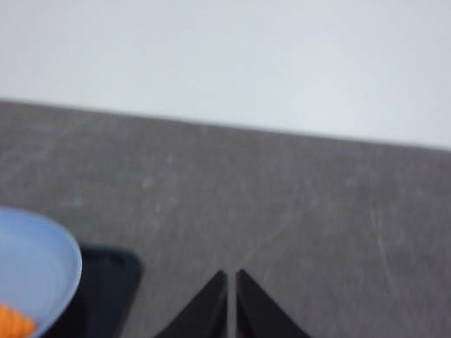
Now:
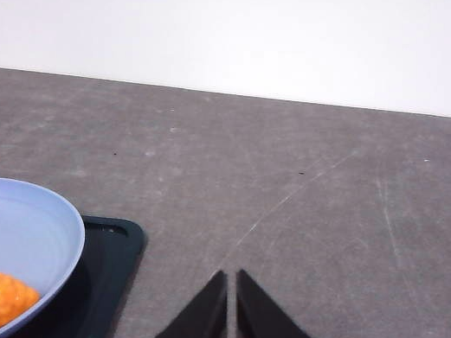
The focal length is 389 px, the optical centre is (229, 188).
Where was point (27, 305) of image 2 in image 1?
[24, 335]
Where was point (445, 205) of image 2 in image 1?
[437, 234]
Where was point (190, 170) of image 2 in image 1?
[186, 199]
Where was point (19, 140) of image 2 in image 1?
[19, 170]
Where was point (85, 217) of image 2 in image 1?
[83, 245]
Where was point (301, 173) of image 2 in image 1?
[296, 202]
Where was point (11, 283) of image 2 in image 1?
[8, 314]
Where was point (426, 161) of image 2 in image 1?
[419, 191]
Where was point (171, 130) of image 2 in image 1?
[169, 160]
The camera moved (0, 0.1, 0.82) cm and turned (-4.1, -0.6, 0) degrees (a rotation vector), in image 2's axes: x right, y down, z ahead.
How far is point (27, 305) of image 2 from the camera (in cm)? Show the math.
In image 1: (24, 335)
Lens distortion: small
Corrected for the turn = (24, 335) rotated by (4.1, 0.6, 0) degrees = (34, 303)
Parallax in x = 34 − 27 = 7 px, too small to triangulate
Depth by eye ≈ 22.8 cm
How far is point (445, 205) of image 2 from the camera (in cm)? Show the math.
In image 1: (437, 234)
Lens distortion: small
Corrected for the turn = (437, 234) rotated by (4.1, 0.6, 0) degrees = (441, 206)
Parallax in x = 441 − 445 = -4 px, too small to triangulate
Depth by eye ≈ 44.7 cm
